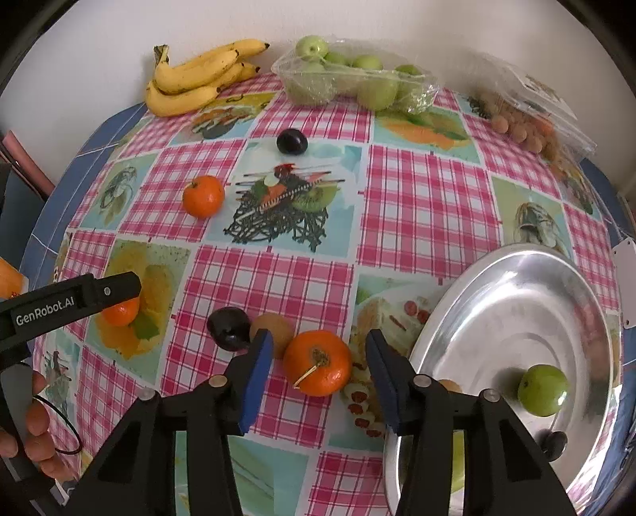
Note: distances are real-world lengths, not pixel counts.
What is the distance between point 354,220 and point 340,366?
10.8cm

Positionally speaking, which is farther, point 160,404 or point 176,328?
point 176,328

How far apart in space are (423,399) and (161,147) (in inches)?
14.24

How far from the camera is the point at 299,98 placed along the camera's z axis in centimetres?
22.3

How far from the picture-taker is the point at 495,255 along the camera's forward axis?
0.405 ft

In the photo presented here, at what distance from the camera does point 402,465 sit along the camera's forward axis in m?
0.093

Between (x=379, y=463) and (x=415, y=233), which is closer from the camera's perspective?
(x=379, y=463)

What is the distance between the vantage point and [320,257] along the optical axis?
16.8cm

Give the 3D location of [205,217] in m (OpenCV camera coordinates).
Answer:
(-0.091, -0.045, 0.182)

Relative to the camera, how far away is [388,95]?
19.6cm

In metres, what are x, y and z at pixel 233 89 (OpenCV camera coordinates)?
(-0.132, -0.290, 0.288)

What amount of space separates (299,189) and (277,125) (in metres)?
0.100

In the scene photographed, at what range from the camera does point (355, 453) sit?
0.120m

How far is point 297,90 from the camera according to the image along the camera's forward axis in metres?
0.210

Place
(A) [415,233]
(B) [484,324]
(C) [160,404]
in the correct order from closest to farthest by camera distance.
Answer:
(C) [160,404] < (B) [484,324] < (A) [415,233]

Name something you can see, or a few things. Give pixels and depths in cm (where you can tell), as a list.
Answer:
- table [421, 206]: 17.7 cm
- kiwi [278, 326]: 13.5 cm
- dark plum [227, 328]: 13.3 cm
- green apple [543, 390]
- small dark fruit [555, 441]
- stemmed orange [316, 363]: 11.3 cm

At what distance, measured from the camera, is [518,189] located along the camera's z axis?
17.7cm

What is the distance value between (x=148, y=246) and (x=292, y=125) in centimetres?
18.8
